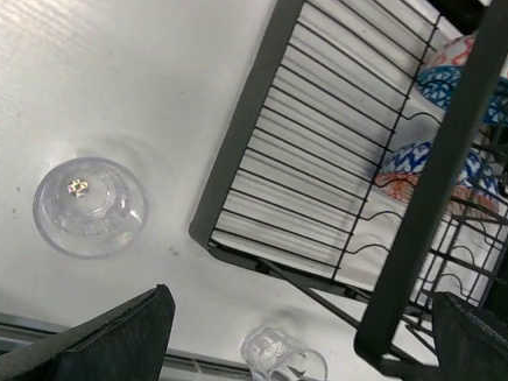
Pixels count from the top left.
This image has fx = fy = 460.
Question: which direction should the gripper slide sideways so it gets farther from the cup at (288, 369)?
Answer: right

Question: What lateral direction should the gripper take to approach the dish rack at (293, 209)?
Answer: left

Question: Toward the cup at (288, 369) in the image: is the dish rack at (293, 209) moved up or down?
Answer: down

